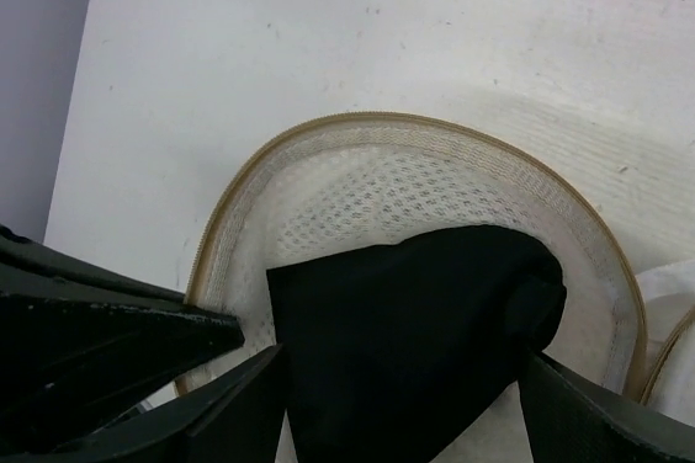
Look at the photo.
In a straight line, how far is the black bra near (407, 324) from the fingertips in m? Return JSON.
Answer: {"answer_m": 0.024}
